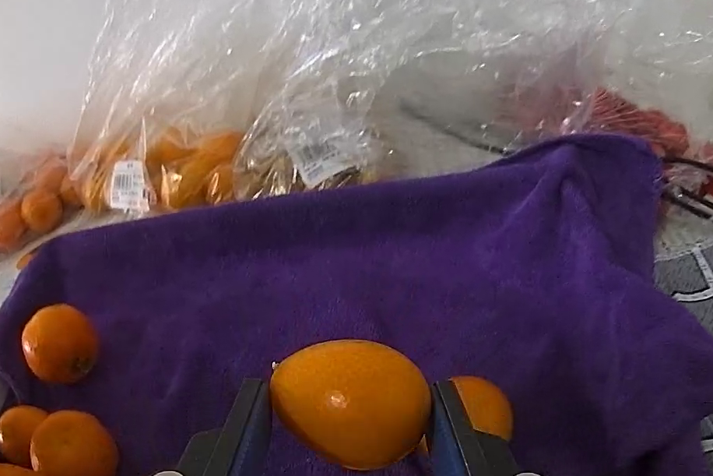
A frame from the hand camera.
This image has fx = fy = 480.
1. If the big orange fruit near <354, 400> marks the destination, how far should the purple towel near <510, 273> travel left/right, up/down and forward/back as the camera sees it? I need it in centimeters. Positive means right and down and forward.
-7.6, 2.7, -11.9
2. Is the big orange fruit near <354, 400> over 2cm wide?
yes
